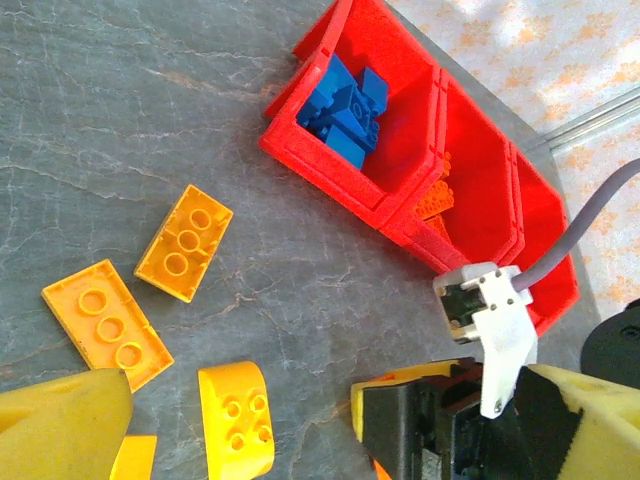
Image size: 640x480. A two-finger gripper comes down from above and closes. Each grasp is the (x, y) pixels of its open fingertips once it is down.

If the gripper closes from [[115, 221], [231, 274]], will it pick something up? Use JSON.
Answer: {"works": true}

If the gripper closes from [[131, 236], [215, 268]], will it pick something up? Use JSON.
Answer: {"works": true}

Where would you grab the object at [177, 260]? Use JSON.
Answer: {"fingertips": [[136, 225], [216, 272]]}

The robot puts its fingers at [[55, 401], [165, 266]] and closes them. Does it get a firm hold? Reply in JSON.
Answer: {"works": false, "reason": "blocked"}

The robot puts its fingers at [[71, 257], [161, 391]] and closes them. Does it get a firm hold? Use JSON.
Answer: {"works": true}

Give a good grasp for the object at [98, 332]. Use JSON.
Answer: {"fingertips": [[98, 239], [111, 416]]}

